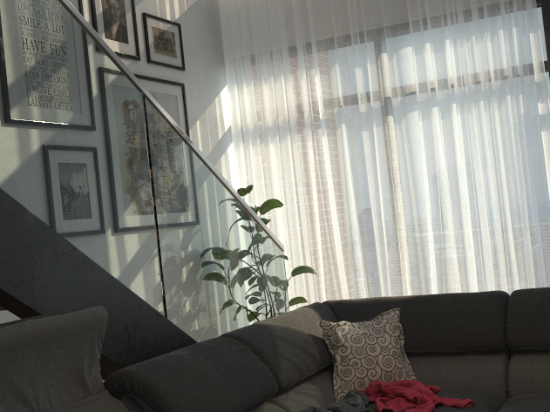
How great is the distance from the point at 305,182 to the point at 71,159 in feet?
10.1

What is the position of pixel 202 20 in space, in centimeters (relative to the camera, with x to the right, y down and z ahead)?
(-53, -138, 577)

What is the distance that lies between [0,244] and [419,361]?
6.36ft

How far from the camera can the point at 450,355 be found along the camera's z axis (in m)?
3.44

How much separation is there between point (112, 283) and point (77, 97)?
0.67 metres

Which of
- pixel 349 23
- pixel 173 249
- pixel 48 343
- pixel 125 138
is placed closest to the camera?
pixel 48 343

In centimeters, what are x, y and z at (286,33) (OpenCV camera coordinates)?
(8, -126, 563)

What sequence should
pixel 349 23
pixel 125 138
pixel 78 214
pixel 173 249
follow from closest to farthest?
1. pixel 78 214
2. pixel 125 138
3. pixel 173 249
4. pixel 349 23

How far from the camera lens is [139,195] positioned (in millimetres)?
3039

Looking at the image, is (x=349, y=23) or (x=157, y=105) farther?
(x=349, y=23)

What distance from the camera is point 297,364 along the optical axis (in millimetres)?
3167

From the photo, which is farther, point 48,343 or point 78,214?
point 78,214

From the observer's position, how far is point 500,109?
4895 millimetres

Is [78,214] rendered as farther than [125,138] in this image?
No

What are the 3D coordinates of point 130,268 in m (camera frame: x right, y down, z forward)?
(-0.54, 0.24, 2.95)

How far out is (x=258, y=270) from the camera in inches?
149

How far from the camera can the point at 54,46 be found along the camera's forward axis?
2.72 m

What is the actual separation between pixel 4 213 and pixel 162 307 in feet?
2.89

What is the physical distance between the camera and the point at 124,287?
2840 millimetres

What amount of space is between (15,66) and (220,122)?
332cm

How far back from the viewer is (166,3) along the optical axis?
5.38 meters

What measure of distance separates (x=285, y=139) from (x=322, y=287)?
112 centimetres

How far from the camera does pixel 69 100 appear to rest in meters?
2.75
